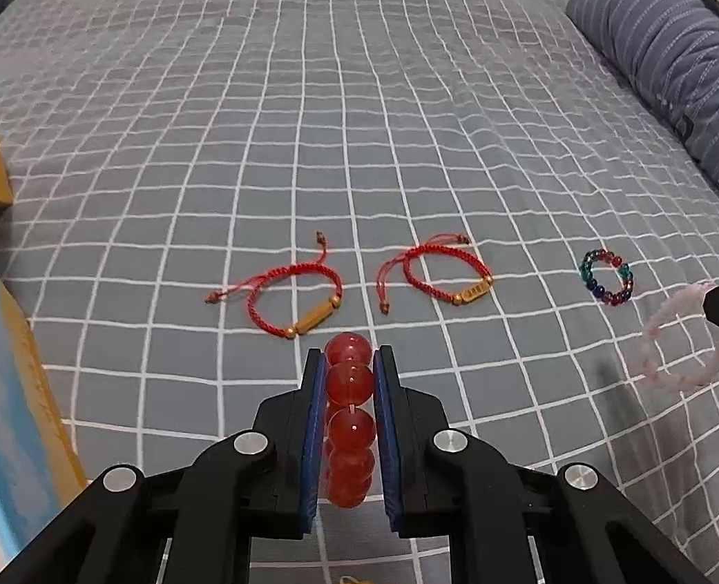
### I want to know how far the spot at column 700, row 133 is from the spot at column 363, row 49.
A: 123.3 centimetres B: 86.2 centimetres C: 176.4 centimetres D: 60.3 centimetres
D

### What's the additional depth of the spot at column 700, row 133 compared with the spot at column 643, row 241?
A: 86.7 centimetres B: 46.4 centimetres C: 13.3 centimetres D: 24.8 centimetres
C

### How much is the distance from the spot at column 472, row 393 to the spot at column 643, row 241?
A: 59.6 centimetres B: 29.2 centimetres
B

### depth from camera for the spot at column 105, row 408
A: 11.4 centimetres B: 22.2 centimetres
B

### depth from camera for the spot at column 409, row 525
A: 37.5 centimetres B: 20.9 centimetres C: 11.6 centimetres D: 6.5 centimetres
D

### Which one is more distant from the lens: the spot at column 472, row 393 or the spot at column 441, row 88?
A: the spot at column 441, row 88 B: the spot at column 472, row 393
A

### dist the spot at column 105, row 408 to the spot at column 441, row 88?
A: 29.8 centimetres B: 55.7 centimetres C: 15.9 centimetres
B

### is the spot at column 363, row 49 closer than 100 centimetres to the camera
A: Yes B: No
A

